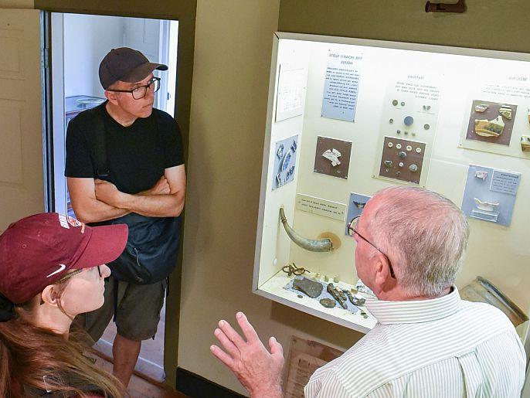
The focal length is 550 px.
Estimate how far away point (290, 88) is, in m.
2.621
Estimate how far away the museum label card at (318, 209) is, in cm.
288.3
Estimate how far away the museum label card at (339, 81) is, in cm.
262.7
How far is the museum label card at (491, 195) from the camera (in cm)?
241.4
